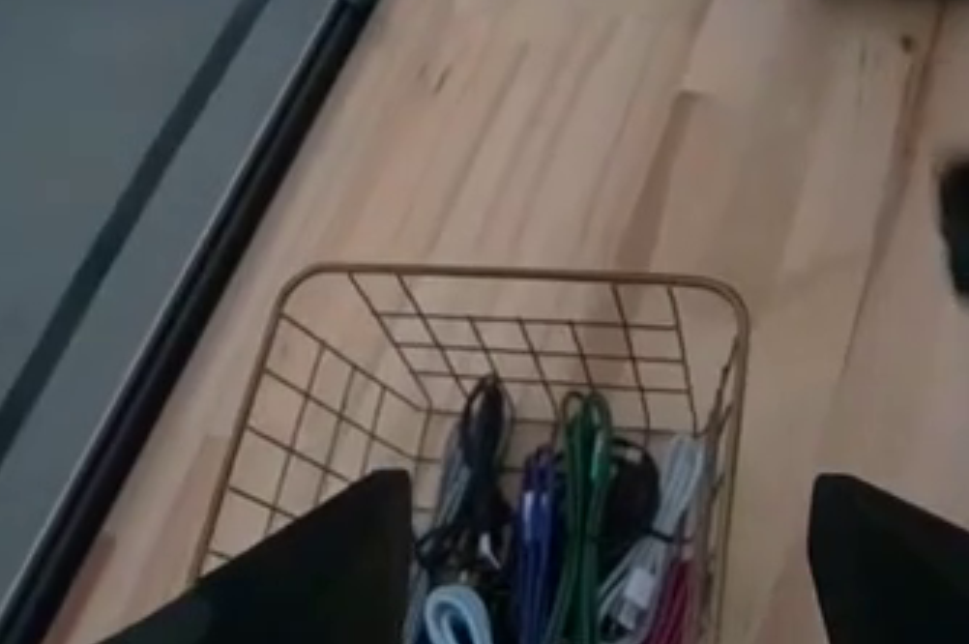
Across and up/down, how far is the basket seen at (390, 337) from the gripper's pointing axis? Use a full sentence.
The in-plane displacement from the gripper axis to the basket seen at (390, 337) amounts to 98 mm left and 115 mm down.

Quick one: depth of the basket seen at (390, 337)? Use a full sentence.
The depth of the basket seen at (390, 337) is 537 mm.

